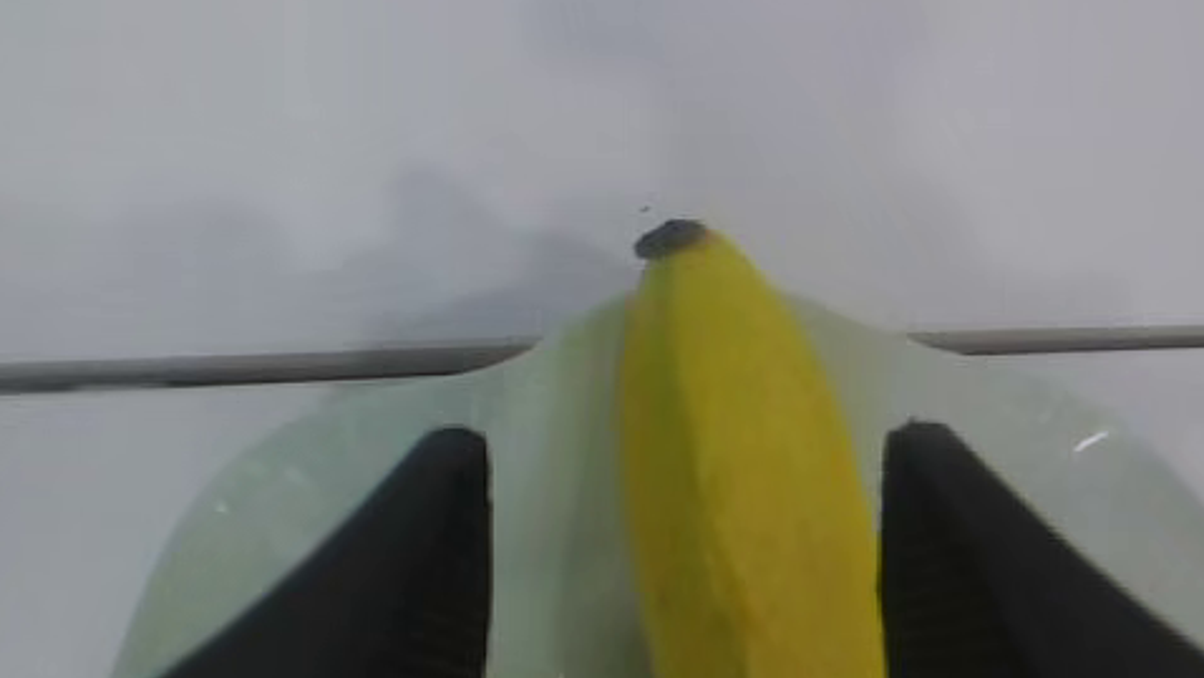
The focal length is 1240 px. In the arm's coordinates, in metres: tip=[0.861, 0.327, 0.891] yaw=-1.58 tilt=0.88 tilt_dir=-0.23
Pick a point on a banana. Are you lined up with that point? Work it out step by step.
Banana: pixel (751, 530)
Going straight down, the gripper lands at: (521, 654)
Offset right in the image ≈ 0.022 m
Offset up in the image ≈ 0.009 m
Image right, in the arm's axes = (cos(yaw), sin(yaw)) = (cos(-1.58), sin(-1.58)) = (-0.009, -1.000)
Image up, in the arm's axes = (-sin(yaw), cos(yaw)) = (1.000, -0.009)
Move = offset right * image right + offset up * image up = 0.022 * (-0.009, -1.000) + 0.009 * (1.000, -0.009) = (0.009, -0.022) m
New position = tip + move = (0.861, 0.327) + (0.009, -0.022) = (0.870, 0.305) m
Distance to move = sqrt(0.009^2 + (-0.022)^2) = 0.024 m
Lined up (within 0.02 m)? 0.024 >= 0.02, so no
